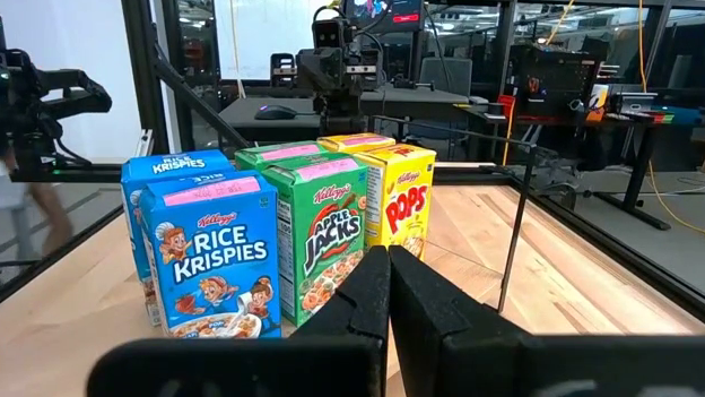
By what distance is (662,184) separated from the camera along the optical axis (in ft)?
12.318

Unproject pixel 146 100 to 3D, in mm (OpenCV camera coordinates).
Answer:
(-380, -181, 673)

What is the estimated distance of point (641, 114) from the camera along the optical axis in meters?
2.566

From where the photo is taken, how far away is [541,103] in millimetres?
2315

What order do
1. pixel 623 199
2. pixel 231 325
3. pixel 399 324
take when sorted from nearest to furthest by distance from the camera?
1. pixel 399 324
2. pixel 231 325
3. pixel 623 199

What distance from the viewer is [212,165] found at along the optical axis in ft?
0.868

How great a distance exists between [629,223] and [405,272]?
3518mm

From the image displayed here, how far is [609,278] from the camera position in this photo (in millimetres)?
449

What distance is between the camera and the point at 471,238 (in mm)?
548

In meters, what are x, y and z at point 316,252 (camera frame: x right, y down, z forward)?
(-0.027, 0.042, 0.282)

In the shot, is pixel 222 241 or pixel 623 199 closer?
pixel 222 241

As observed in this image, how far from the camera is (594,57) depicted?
2.252 m

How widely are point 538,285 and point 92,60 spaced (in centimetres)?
352.7

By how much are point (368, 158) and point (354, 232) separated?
0.063 meters

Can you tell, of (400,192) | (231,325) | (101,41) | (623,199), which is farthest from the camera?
(623,199)

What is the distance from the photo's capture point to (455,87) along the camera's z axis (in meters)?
3.480

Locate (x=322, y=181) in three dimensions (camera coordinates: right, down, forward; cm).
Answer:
(-2.1, -1.2, 26.4)

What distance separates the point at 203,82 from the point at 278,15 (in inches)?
37.50

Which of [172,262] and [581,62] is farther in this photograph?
[581,62]

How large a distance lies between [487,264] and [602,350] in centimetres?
47.4

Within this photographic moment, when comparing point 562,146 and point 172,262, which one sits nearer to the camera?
point 172,262

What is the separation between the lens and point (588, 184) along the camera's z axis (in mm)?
3577

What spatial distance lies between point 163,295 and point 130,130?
3.576 m
